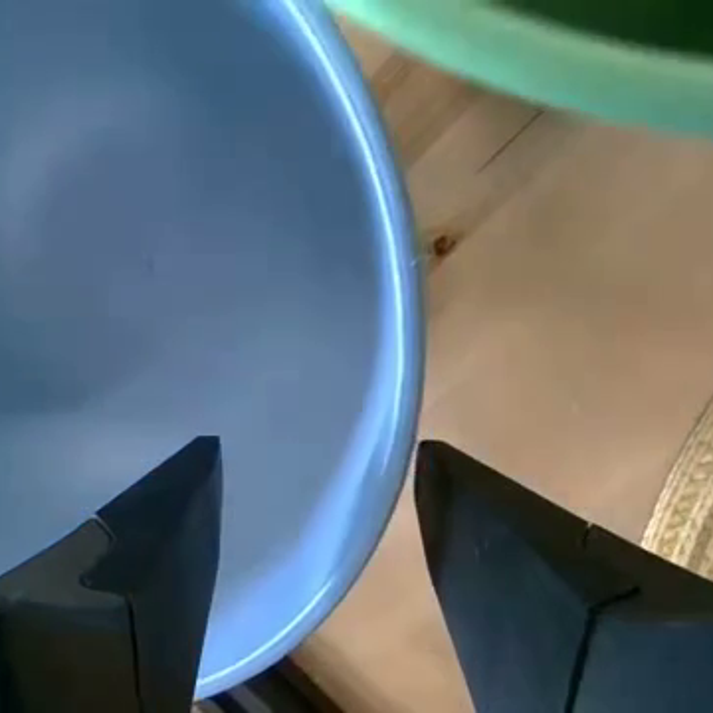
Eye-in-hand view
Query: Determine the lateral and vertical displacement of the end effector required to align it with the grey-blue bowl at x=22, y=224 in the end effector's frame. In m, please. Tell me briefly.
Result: The gripper should go 0.077 m left and 0.032 m up.
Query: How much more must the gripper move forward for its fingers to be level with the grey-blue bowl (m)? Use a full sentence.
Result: Only counting the approach direction, the grey-blue bowl is forward of the fingertip plane by 0.076 m.
